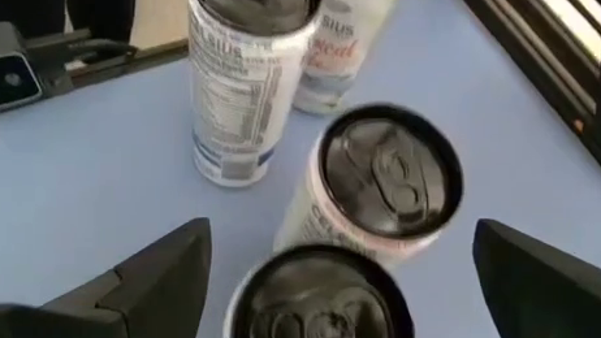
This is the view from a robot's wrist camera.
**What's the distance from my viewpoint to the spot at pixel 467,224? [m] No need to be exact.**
about 0.33 meters

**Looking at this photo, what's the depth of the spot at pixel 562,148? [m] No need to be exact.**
about 0.39 meters

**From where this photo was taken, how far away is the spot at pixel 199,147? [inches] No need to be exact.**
about 11 inches

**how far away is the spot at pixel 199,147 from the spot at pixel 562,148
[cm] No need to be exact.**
about 33 centimeters

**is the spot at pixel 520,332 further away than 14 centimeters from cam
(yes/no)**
no

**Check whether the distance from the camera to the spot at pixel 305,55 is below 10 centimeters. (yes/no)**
no

